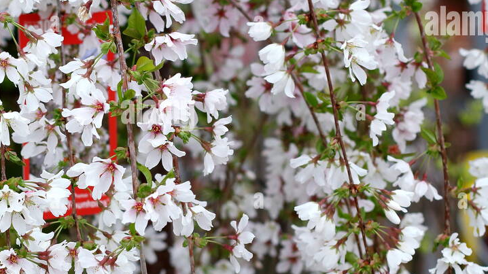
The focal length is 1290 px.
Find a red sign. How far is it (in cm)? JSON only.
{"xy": [113, 122], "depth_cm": 129.5}
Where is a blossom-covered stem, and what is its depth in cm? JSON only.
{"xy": [133, 166], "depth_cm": 109.3}
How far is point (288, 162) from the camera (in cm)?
142.4
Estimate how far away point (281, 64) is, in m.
1.205
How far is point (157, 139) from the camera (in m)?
1.090
